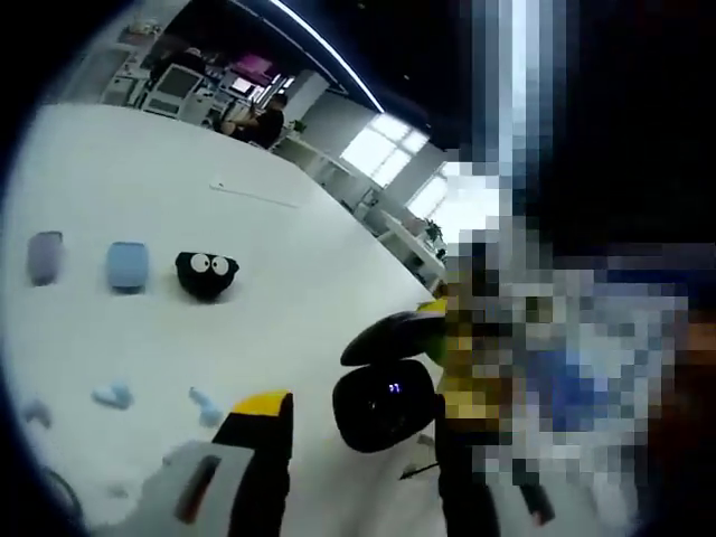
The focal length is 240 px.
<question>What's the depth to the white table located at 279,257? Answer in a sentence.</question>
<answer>The distance from the camera to the white table located at 279,257 is 15.1 in.</answer>
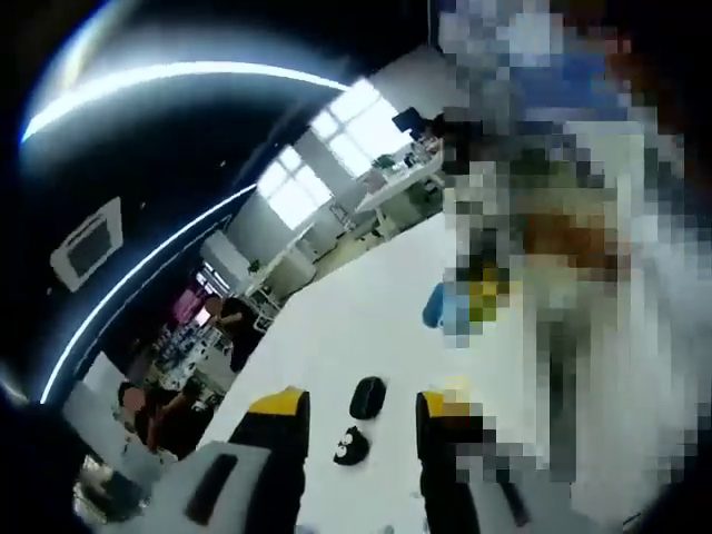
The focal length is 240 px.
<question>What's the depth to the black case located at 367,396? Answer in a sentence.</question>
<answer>The distance from the camera to the black case located at 367,396 is 15.6 in.</answer>
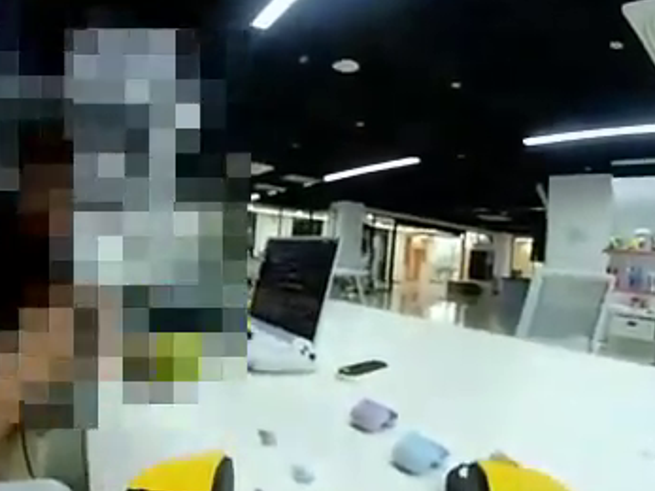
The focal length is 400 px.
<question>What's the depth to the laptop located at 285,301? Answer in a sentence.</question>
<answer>The distance from the camera to the laptop located at 285,301 is 36.3 in.</answer>
